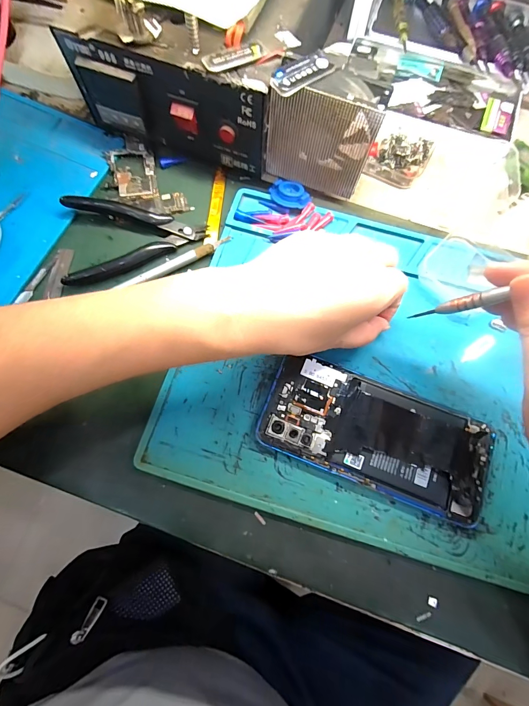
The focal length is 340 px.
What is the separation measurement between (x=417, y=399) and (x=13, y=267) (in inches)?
13.39

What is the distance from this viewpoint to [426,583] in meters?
0.225

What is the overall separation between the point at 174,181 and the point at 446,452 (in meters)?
0.316

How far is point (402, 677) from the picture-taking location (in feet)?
1.360

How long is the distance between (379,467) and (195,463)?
0.129 meters

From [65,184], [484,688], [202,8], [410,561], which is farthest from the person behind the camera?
[484,688]

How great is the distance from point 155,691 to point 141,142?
48.4cm

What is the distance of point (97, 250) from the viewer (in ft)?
0.949

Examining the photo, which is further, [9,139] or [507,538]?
[9,139]

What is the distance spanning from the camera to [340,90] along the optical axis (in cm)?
22.7

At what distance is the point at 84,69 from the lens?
0.256 m

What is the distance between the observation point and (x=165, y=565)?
0.379 metres

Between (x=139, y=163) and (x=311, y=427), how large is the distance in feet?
0.916

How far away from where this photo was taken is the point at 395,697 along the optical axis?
406 millimetres

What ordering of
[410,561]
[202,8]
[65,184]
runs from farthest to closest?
[65,184]
[202,8]
[410,561]

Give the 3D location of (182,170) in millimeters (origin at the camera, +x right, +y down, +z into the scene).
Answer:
(-75, -167, 311)

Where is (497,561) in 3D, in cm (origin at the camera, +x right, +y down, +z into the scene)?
(15.6, 13.9, 22.6)

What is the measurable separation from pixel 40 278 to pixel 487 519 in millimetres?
385

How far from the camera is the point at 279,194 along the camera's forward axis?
297mm

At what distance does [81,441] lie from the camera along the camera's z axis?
0.244 m

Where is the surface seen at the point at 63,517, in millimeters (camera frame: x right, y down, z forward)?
(-615, 502, 1038)

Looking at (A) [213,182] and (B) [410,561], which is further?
(A) [213,182]

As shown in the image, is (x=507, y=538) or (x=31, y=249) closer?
(x=507, y=538)
